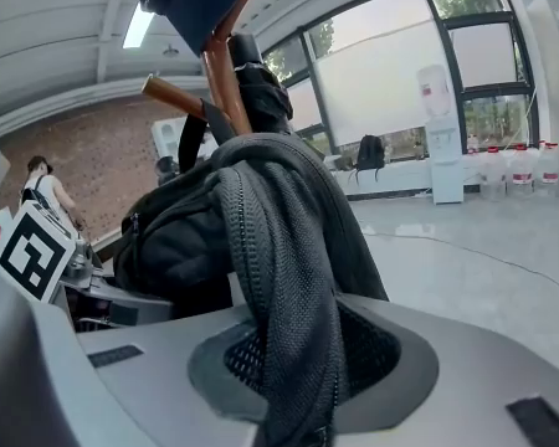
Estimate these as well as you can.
dist the spot at (x=403, y=173) to the spot at (x=470, y=205) (centimeters) = 78.8
camera depth of the spot at (x=470, y=205) (centimeters) = 113.7
the spot at (x=254, y=251) z distance from camera (centimeters) = 8.2
